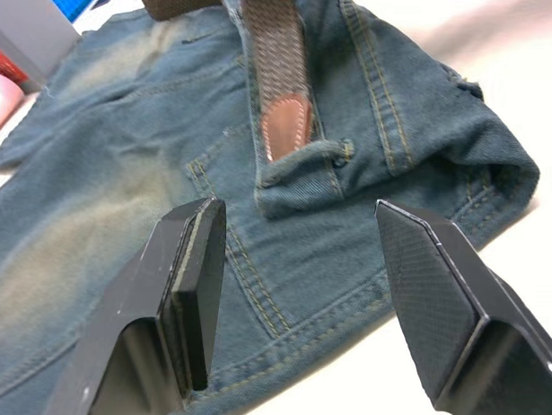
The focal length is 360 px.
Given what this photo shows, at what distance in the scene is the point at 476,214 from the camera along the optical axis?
15.2cm

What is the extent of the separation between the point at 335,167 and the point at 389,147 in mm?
27

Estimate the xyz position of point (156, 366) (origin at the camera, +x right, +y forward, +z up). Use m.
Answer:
(-0.021, 0.062, -0.028)

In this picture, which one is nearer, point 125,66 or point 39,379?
point 39,379

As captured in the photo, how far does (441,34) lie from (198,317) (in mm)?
271

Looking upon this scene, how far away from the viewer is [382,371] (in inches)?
5.42

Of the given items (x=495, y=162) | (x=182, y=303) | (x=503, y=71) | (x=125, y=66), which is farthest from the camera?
(x=125, y=66)

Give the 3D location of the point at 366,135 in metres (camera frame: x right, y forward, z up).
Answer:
(0.045, 0.177, 0.036)

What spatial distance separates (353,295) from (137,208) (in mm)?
166

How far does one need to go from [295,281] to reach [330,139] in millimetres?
78

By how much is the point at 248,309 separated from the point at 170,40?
0.964 ft

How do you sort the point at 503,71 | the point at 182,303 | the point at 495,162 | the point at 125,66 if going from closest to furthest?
the point at 182,303, the point at 495,162, the point at 503,71, the point at 125,66

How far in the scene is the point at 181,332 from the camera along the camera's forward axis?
64 mm

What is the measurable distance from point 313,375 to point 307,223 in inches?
2.80

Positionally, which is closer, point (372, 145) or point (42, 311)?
point (372, 145)

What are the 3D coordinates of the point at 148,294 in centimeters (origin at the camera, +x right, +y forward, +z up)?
(-2.2, 6.0, -1.5)

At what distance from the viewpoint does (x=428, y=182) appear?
0.167 metres

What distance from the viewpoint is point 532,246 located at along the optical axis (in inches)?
5.52

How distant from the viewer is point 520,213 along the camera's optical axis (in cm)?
15.0

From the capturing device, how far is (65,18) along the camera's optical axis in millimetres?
459

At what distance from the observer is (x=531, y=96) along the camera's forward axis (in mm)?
183

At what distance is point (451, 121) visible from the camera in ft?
0.524

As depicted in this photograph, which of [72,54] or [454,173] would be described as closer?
[454,173]
